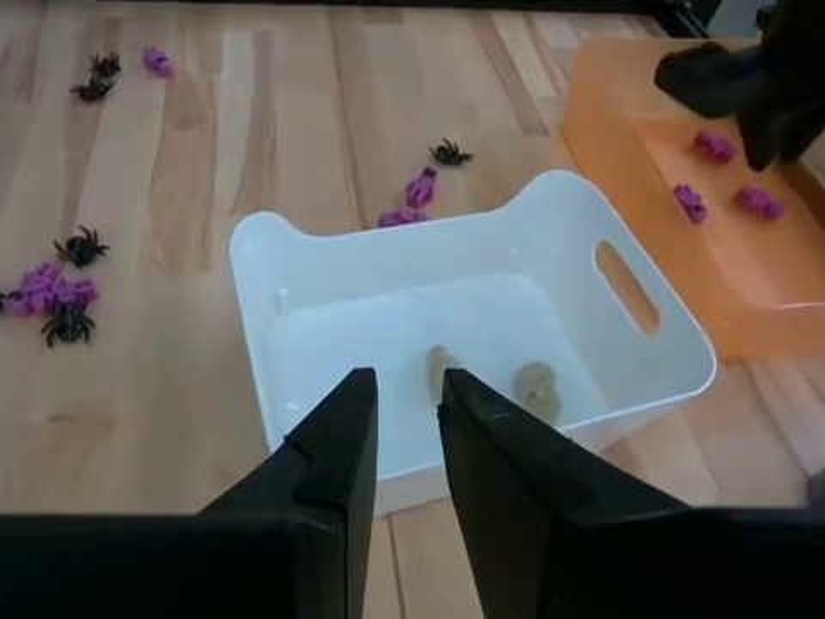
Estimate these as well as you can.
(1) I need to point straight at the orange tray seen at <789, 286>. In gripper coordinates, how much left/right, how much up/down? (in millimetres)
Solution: To center the orange tray seen at <789, 286> on the tool axis, the gripper moves 277 millimetres right and 65 millimetres down.
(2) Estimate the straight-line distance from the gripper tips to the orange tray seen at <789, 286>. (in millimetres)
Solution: Distance is 387 millimetres.
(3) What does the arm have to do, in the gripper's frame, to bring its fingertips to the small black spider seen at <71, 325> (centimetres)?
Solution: It's 17.5 centimetres left, 6.3 centimetres down and 18.8 centimetres forward.
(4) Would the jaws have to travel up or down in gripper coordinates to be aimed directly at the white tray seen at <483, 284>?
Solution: In the gripper frame, pointing straight at the white tray seen at <483, 284> requires the gripper to move down.
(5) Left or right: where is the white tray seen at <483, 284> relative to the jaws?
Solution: Right, as far as I can tell.
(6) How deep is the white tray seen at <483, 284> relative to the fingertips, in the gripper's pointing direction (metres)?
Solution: 0.236 metres in the pointing direction.
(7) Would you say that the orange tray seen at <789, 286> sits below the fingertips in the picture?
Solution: No.
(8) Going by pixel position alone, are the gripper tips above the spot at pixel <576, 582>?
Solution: Yes.
